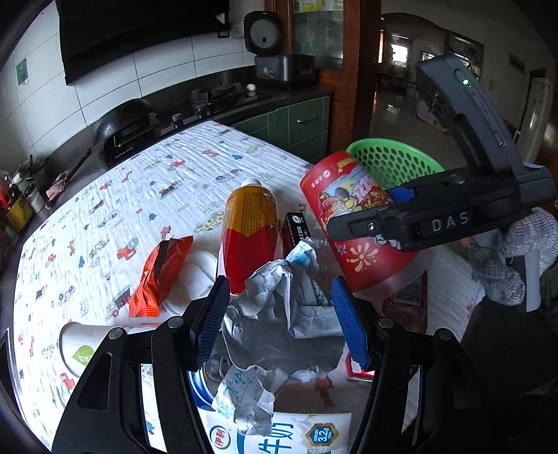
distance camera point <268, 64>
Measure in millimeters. 880
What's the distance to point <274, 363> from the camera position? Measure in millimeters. 95
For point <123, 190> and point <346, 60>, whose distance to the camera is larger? point <346, 60>
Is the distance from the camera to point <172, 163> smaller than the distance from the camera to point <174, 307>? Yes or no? No.
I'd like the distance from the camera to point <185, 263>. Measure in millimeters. 231
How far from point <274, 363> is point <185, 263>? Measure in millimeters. 175
